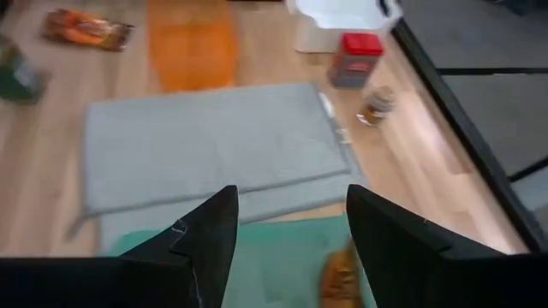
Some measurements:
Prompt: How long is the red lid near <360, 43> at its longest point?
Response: 6.3 centimeters.

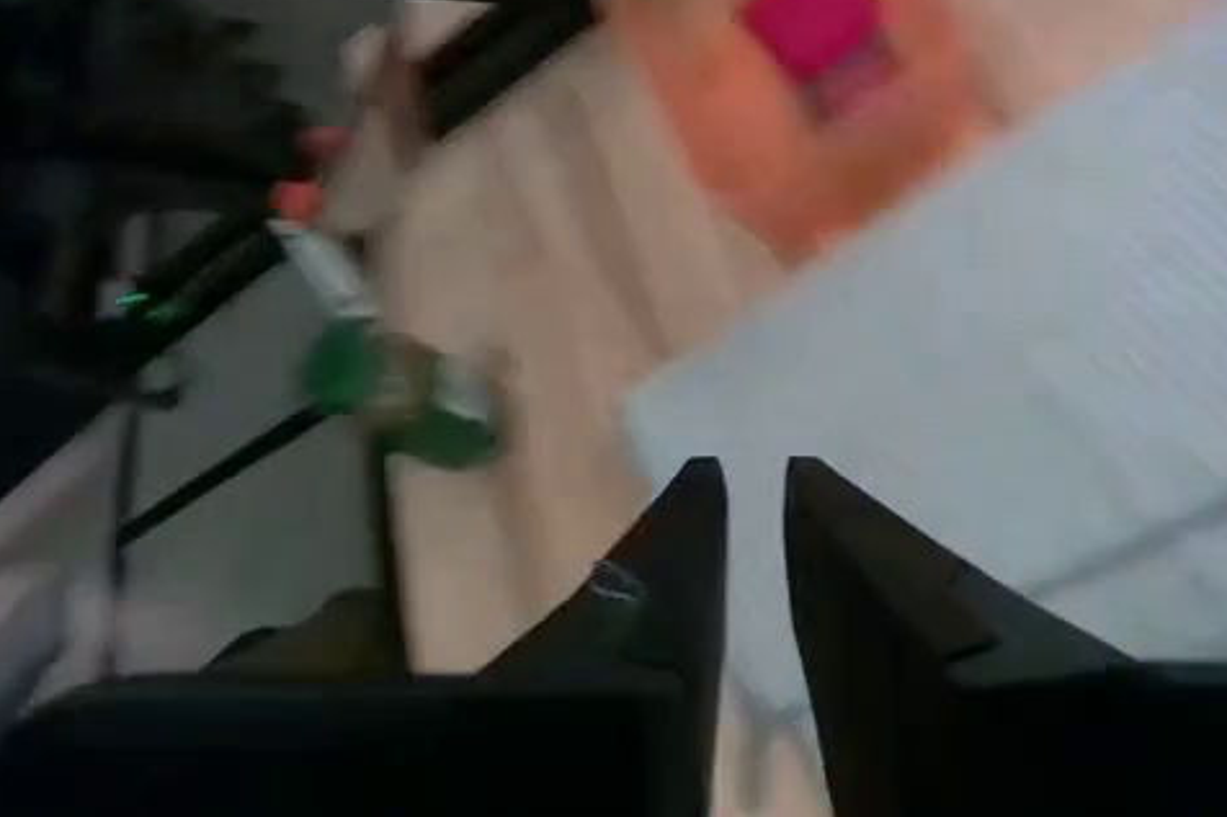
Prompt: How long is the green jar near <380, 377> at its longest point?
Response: 10.6 centimeters.

